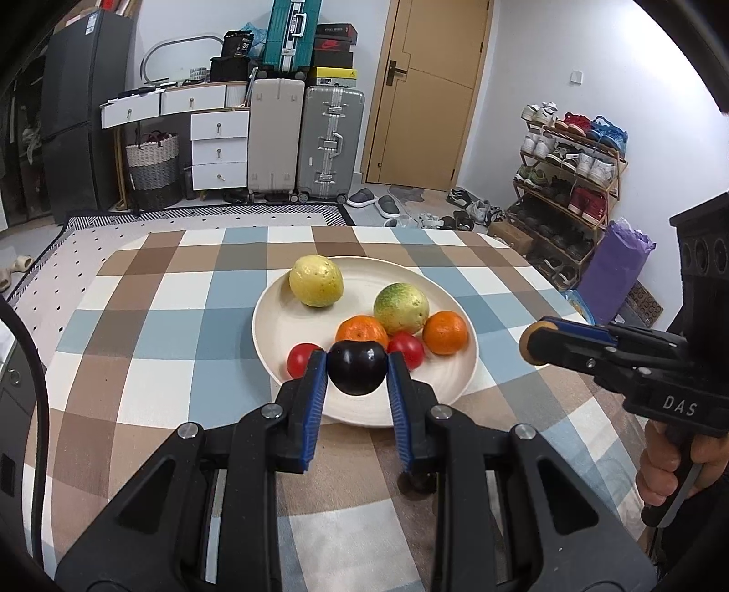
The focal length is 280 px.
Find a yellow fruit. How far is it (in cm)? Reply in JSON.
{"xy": [316, 281], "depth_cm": 24.6}
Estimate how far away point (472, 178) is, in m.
2.204
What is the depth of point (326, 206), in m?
1.649
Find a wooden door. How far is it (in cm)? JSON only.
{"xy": [433, 91], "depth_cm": 179.9}
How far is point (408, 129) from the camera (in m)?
1.980
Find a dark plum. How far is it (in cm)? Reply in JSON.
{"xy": [356, 368], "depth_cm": 11.4}
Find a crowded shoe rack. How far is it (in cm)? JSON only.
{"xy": [569, 181], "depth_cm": 120.8}
